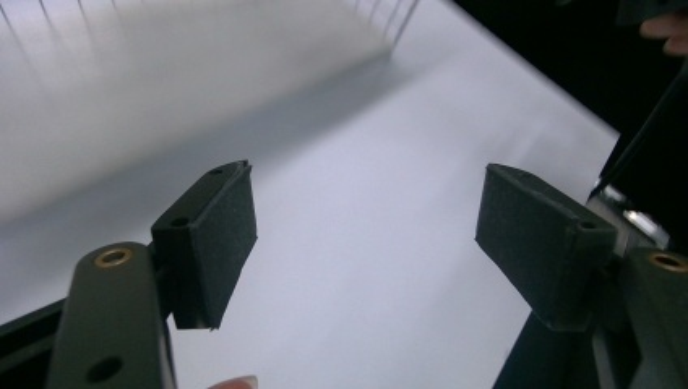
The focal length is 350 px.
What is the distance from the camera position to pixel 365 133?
1.126ft

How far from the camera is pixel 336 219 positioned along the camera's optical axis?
11.03 inches

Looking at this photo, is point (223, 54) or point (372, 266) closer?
point (372, 266)

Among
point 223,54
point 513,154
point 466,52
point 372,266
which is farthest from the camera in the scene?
point 466,52

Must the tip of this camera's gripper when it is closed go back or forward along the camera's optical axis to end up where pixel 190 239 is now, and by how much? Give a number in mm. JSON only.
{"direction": "back", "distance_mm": 36}

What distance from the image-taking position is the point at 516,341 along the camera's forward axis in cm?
27.4

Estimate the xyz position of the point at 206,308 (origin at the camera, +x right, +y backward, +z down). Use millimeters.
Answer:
(-31, -78, 25)

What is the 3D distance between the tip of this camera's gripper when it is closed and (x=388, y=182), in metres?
0.215

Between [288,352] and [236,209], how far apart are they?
154mm

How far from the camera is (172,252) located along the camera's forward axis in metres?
0.073

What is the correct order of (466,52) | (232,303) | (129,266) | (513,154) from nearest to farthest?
(129,266), (232,303), (513,154), (466,52)

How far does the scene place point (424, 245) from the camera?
29.5 cm

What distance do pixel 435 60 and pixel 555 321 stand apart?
1.423ft

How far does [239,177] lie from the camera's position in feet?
0.317

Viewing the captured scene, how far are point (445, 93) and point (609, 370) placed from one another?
39.7 centimetres

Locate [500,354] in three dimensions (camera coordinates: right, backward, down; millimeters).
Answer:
(117, -263, 120)

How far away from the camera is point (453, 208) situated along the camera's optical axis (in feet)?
1.079

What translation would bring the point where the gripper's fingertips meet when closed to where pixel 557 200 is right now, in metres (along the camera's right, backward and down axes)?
(0.045, 0.026, 0.006)

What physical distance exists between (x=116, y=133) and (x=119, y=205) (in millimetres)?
53

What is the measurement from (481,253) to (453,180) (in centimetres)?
7.7

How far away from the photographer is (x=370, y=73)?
1.294 feet

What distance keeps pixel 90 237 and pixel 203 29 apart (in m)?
0.215

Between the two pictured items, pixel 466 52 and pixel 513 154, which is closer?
pixel 513 154

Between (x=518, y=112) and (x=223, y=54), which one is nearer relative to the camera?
(x=223, y=54)

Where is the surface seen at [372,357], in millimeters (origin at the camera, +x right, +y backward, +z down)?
(19, -232, 108)

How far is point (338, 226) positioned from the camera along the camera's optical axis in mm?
278

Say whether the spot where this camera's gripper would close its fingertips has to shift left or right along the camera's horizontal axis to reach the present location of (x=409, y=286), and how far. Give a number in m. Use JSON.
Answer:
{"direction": "right", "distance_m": 0.045}
